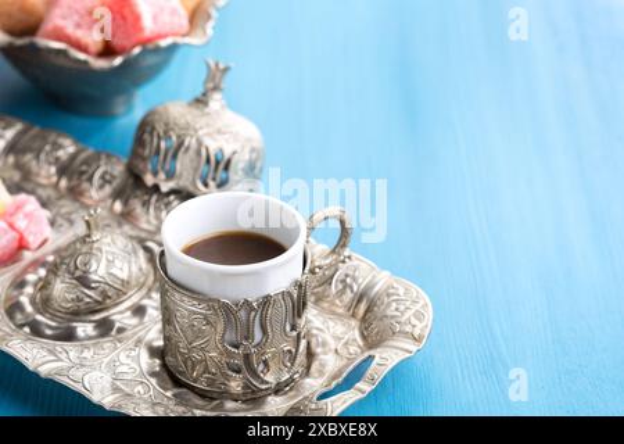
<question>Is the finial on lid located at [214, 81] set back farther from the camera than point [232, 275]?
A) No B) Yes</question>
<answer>B</answer>
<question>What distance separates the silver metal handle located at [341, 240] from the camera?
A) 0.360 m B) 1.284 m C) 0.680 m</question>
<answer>C</answer>
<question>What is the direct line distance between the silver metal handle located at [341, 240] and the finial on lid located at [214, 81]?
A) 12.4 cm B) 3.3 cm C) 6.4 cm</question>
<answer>A</answer>
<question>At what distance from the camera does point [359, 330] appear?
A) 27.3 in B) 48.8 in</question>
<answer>A</answer>
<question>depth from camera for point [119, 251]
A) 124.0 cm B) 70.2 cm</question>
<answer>B</answer>
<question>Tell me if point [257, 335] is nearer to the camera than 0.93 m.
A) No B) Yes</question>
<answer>B</answer>
